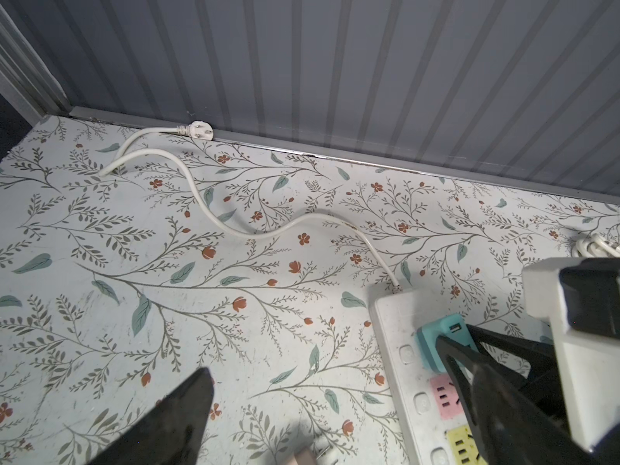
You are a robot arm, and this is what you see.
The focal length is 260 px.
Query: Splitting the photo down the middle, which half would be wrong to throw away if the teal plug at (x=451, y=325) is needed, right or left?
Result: right
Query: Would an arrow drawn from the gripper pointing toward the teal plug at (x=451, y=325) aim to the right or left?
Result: right
